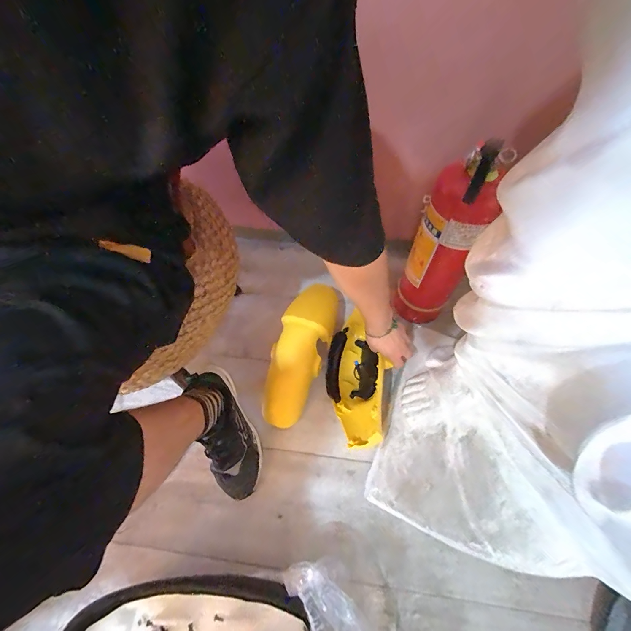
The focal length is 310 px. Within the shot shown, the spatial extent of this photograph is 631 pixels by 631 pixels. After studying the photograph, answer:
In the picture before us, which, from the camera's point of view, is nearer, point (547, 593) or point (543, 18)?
point (543, 18)

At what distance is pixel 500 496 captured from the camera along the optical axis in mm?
530

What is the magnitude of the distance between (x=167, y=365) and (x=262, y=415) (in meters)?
0.254

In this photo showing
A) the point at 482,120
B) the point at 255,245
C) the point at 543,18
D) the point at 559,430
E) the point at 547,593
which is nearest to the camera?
the point at 543,18

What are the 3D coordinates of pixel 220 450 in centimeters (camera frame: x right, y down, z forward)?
(-17.9, 25.5, 57.8)

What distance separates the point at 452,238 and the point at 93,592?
90.3 cm

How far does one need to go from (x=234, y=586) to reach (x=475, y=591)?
16.39 inches

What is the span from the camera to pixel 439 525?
523mm

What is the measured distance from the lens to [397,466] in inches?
22.50

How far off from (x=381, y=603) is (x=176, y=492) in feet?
1.423

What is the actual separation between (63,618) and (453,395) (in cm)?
78.6

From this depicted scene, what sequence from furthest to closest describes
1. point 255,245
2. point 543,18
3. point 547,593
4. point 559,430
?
point 255,245
point 547,593
point 559,430
point 543,18

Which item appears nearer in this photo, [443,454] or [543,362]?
[543,362]

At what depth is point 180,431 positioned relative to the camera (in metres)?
0.453

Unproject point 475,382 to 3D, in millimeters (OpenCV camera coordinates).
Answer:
(291, 122, 559)

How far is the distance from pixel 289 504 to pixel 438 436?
0.328 m

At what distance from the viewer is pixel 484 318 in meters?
0.428

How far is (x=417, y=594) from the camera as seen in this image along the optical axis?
0.543 meters

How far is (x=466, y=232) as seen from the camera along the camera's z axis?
1.729 ft

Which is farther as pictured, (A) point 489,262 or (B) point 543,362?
(B) point 543,362

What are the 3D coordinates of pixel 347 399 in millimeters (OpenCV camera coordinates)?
(73, 191, 697)

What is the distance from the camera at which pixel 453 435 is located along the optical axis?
0.595 m

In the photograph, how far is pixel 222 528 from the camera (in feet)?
1.953
